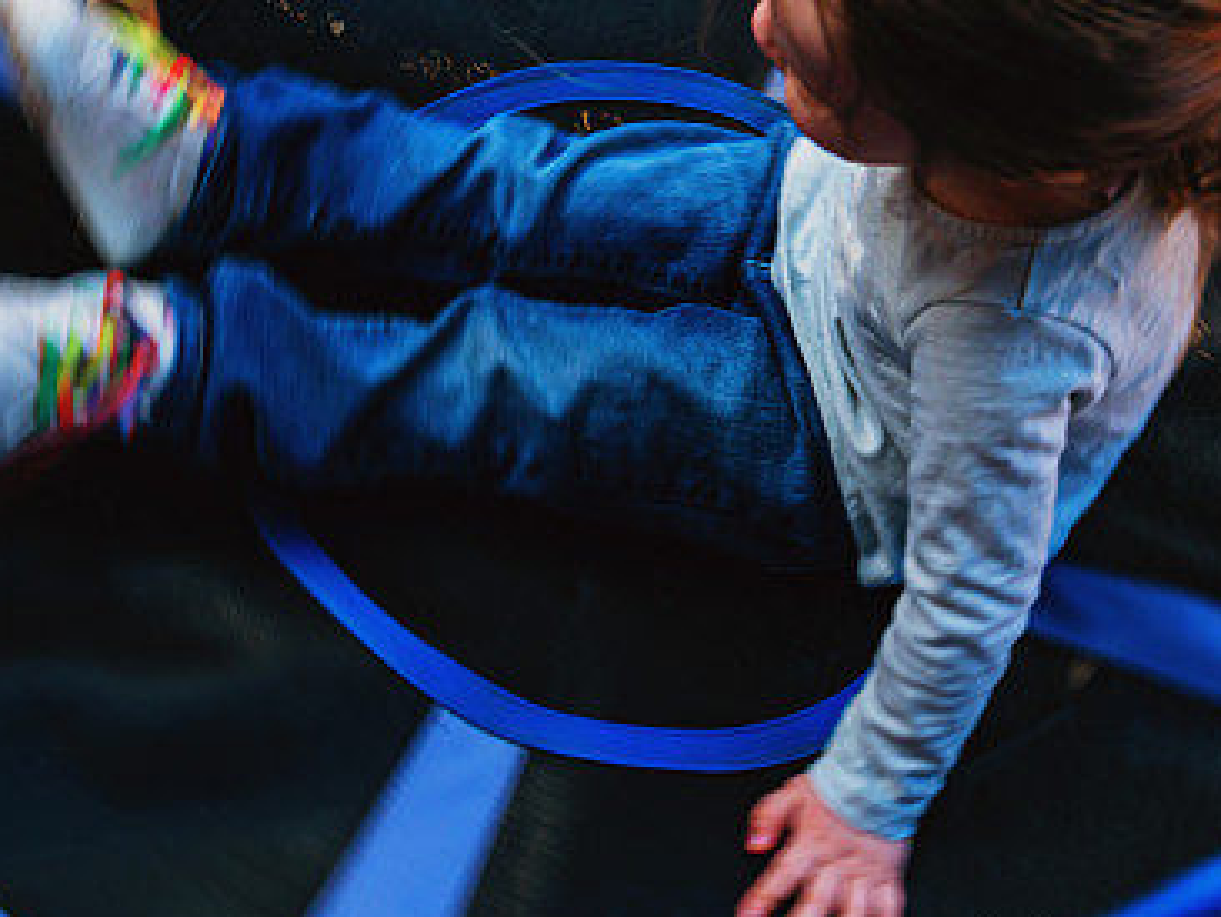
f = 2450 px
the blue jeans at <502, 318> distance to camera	116.7 cm.
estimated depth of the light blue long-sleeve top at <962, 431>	99.4 cm.
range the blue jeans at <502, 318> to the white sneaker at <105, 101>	21.4 cm.
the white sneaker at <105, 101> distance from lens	116.3 cm.
